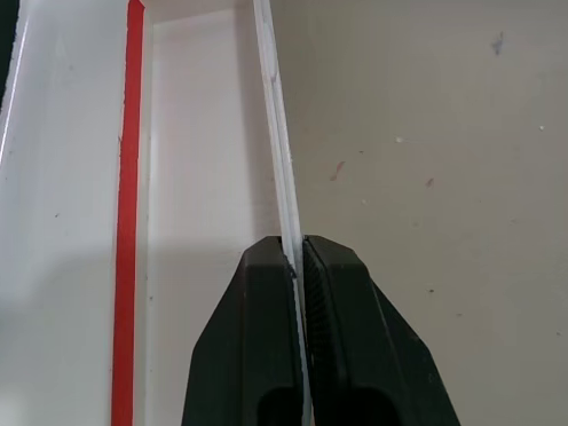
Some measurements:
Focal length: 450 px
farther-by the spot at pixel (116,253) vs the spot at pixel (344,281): 1.6 inches
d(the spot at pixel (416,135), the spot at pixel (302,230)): 1.7 inches
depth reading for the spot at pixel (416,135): 5.0 inches
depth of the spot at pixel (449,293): 4.3 inches
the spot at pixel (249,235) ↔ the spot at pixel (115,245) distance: 1.4 inches
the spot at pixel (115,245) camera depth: 4.5 inches
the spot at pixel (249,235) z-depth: 4.7 inches
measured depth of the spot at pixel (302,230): 4.5 inches
